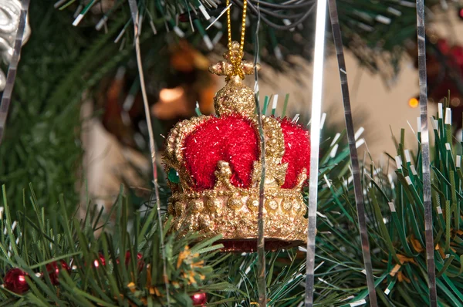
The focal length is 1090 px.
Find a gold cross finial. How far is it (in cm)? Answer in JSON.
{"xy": [234, 64], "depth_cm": 39.8}
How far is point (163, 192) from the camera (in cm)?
44.4
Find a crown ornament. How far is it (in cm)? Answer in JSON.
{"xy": [237, 168], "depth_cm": 37.4}
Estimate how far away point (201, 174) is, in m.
0.38
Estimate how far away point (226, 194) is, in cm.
38.1
